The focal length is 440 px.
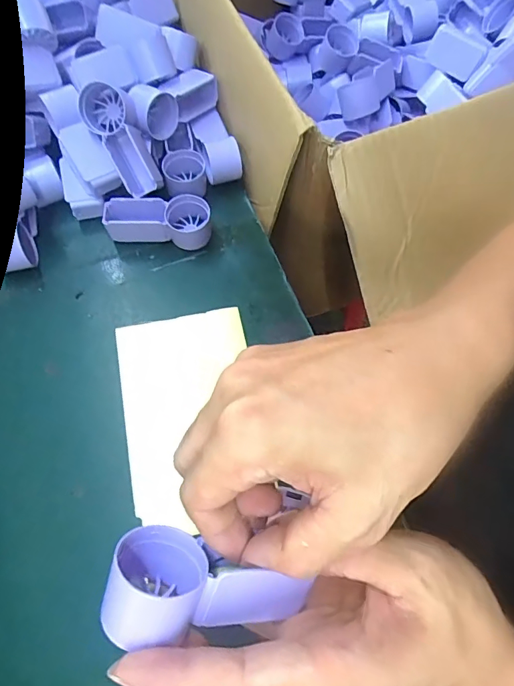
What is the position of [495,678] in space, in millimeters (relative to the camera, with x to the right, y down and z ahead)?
(103, 145, 189)

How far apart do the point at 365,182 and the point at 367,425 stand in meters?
0.236

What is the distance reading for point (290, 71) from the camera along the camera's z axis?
554mm

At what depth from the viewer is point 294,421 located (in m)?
0.152

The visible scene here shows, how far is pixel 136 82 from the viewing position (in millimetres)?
399

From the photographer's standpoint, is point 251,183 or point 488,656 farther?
point 251,183

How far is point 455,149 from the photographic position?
1.098ft

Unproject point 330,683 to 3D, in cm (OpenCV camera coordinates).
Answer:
(2.8, 12.9, 16.5)

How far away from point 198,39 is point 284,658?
497 millimetres

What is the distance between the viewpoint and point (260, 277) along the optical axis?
1.307 feet

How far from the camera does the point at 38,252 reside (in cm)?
40.1

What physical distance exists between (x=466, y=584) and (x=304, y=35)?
0.618 meters

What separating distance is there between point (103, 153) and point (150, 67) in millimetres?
97

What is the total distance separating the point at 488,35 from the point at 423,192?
0.908 ft

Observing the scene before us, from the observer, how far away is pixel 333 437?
15.2cm

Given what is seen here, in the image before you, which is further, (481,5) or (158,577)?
(481,5)

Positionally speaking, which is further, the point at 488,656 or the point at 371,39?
the point at 371,39

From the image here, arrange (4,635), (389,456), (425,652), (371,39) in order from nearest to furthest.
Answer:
(389,456) < (425,652) < (4,635) < (371,39)

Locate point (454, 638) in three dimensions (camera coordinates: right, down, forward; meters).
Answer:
(0.081, 0.121, 0.180)

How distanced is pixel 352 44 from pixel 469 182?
275 millimetres

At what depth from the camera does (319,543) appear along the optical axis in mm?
171

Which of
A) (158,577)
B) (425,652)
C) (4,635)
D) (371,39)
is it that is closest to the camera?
(425,652)

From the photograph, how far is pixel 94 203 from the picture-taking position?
0.399 m
